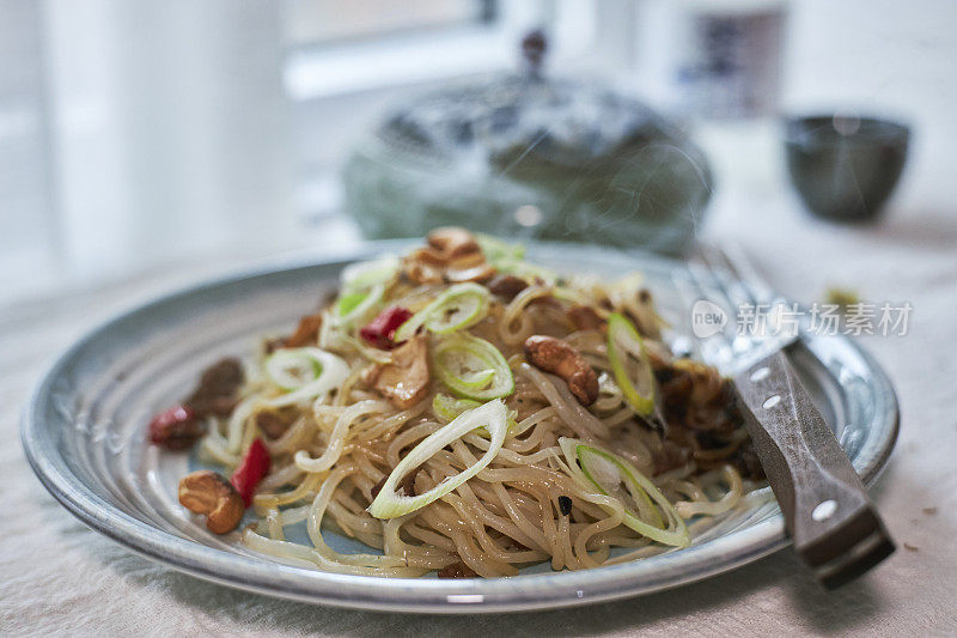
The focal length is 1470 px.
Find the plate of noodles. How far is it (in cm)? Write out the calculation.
Location: (430, 432)
Edges: (23, 426), (890, 432)
Size in pixels = sqrt((890 - 23)^2 + (432 - 426)^2) = 867 px
Actual size ≈ 27.9 cm
Depth = focal length * actual size / size in pixels = 1470 * 27.9 / 867 = 47.3 cm
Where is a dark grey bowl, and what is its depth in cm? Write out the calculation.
Location: (845, 163)
Edges: (787, 158), (903, 166)
Size in pixels = sqrt((903 - 787)^2 + (166 - 158)^2) = 116 px
Actual size ≈ 5.9 cm
Depth = focal length * actual size / size in pixels = 1470 * 5.9 / 116 = 74.8 cm
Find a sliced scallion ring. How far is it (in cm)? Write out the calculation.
Location: (430, 449)
Edges: (372, 515), (505, 409)
Size in pixels = sqrt((505 - 372)^2 + (515 - 409)^2) = 170 px
Actual size ≈ 5.1 cm
Depth = focal length * actual size / size in pixels = 1470 * 5.1 / 170 = 44.1 cm
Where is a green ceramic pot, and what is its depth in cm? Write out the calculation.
Location: (531, 165)
Edges: (348, 162), (711, 180)
Size in pixels = sqrt((711 - 348)^2 + (180 - 162)^2) = 363 px
Actual size ≈ 15.9 cm
Depth = focal length * actual size / size in pixels = 1470 * 15.9 / 363 = 64.4 cm
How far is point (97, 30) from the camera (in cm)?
65.8
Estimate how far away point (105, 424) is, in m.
0.50
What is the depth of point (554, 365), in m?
0.47
